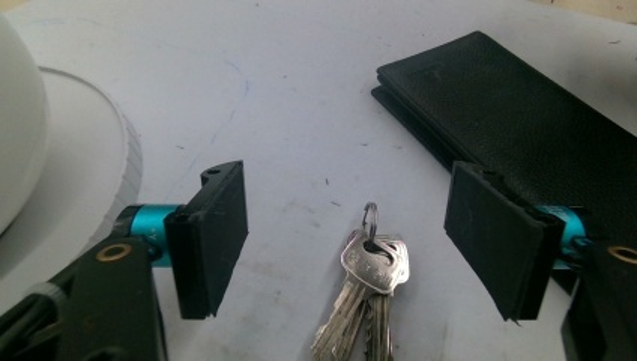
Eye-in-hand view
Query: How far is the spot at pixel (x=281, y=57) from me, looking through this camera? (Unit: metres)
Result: 0.226m
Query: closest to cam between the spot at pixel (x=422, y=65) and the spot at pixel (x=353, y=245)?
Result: the spot at pixel (x=353, y=245)
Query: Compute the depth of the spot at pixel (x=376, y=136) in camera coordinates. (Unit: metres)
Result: 0.187m
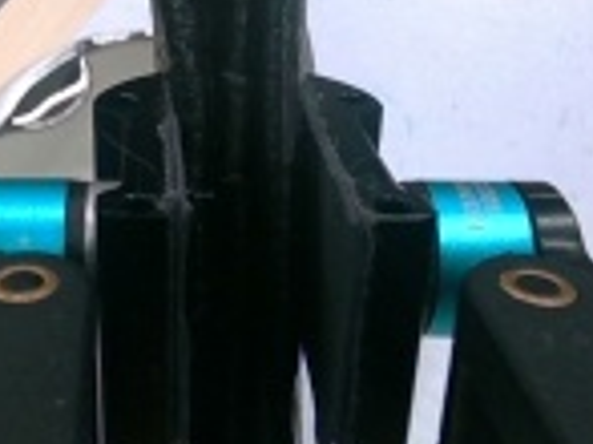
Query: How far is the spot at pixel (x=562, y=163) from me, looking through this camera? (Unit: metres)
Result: 0.439m
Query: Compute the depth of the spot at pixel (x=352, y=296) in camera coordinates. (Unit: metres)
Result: 0.083m
